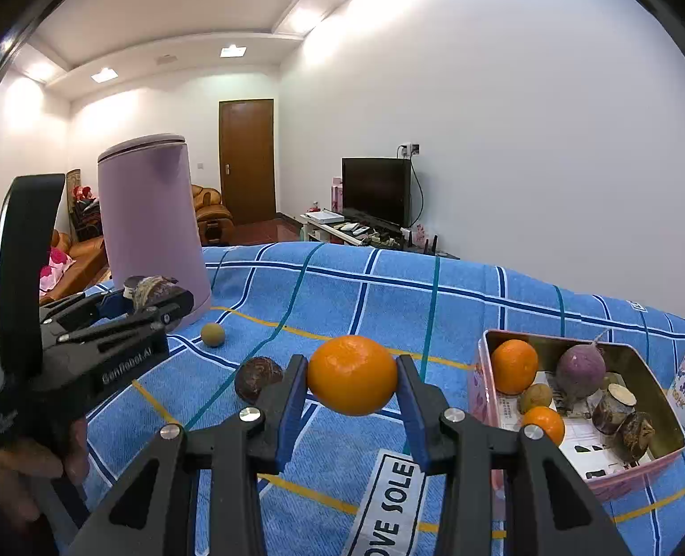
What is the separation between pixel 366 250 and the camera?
1.121 feet

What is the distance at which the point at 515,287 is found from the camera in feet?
0.86

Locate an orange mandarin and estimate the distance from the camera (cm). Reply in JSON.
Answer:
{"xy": [353, 375], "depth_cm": 9.7}

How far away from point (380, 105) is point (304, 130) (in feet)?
4.99

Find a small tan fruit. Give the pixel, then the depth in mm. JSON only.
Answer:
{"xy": [213, 334], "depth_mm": 255}

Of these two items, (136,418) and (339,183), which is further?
(339,183)

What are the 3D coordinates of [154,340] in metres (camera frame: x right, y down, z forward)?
(-0.094, 0.030, 0.110)

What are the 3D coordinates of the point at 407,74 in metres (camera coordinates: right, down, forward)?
(0.436, -1.417, 1.468)

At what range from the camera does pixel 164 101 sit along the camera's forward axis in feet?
9.28

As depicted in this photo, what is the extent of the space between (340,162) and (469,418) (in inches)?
104.92

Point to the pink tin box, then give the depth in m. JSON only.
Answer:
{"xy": [484, 386], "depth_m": 0.162}

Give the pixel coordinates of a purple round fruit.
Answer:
(580,371)

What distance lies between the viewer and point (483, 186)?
1.26m

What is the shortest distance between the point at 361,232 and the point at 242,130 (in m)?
3.20

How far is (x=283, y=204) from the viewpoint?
415.9cm

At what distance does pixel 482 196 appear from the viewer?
1.28 m

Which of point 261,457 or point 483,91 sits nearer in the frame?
point 261,457

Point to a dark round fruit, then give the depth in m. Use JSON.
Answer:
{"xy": [257, 377], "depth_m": 0.191}

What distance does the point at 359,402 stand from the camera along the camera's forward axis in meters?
0.10

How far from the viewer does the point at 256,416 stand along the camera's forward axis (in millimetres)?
71

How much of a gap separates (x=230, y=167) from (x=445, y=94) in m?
3.50

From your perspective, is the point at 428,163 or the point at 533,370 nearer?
the point at 533,370
